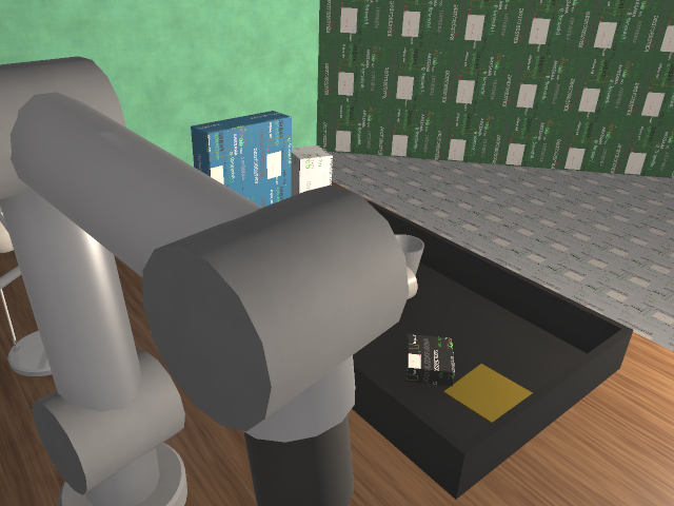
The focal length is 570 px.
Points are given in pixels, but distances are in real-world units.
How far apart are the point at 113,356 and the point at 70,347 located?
40 mm

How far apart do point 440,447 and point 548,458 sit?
0.564ft

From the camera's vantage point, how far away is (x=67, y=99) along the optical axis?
44.0cm

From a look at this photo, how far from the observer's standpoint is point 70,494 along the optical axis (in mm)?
628

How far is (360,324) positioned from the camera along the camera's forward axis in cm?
30.6

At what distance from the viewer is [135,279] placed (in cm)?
109.1

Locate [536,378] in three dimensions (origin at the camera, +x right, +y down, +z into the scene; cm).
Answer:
(30.5, 19.2, 87.6)

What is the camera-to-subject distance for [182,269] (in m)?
0.278

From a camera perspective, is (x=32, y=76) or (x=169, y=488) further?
(x=169, y=488)

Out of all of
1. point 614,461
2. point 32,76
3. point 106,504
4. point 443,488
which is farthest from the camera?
point 614,461

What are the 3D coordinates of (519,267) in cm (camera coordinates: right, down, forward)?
(85.4, 6.6, 267.9)

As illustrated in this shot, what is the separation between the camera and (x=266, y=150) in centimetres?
110.5

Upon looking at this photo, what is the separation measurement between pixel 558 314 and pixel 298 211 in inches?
30.11

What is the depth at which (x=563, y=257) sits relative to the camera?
9.123 feet

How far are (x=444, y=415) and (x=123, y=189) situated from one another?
0.590 metres

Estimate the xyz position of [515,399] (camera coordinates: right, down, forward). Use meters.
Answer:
(0.258, 0.211, 0.829)

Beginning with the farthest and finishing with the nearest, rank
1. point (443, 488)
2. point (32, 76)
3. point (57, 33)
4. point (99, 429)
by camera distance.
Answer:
point (57, 33)
point (443, 488)
point (99, 429)
point (32, 76)

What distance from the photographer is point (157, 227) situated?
0.332m

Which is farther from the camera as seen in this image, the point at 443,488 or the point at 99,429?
the point at 443,488

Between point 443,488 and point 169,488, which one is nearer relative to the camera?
point 169,488

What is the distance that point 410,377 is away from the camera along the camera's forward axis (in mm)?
848

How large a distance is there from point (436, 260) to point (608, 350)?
1.278 ft

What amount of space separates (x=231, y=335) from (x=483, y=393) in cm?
64.7
